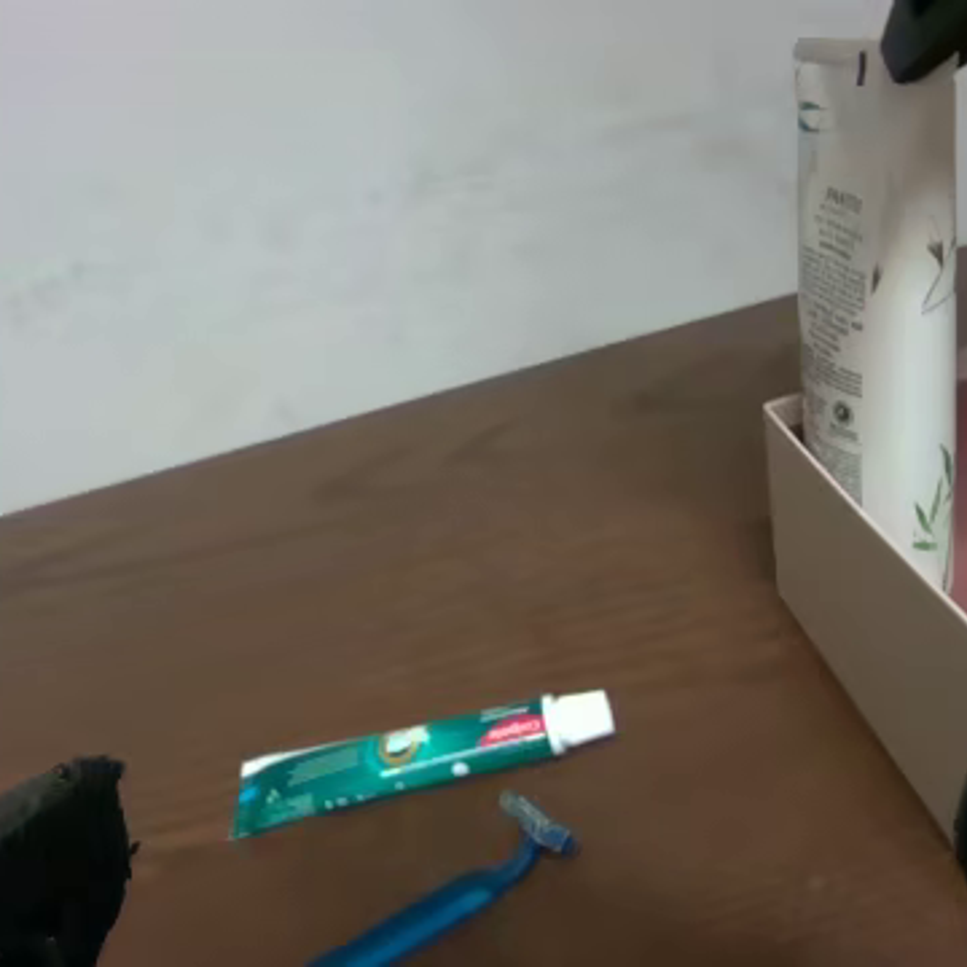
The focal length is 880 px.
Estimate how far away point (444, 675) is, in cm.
37.0
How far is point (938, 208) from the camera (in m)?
0.228
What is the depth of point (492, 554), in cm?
43.9
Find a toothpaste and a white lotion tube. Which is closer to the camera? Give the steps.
Toothpaste: at (299, 783), depth ≈ 32.3 cm
White lotion tube: at (874, 122), depth ≈ 22.3 cm
Compare the depths: 22.3 < 32.3
Answer: white lotion tube
